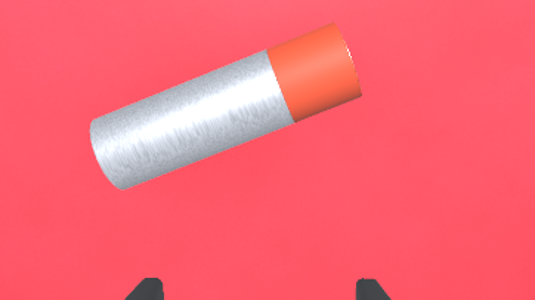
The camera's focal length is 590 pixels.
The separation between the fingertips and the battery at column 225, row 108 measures five centimetres.
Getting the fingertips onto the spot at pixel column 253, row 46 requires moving zero centimetres to the left, six centimetres up and three centimetres forward.
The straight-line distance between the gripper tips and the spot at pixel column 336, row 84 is six centimetres.
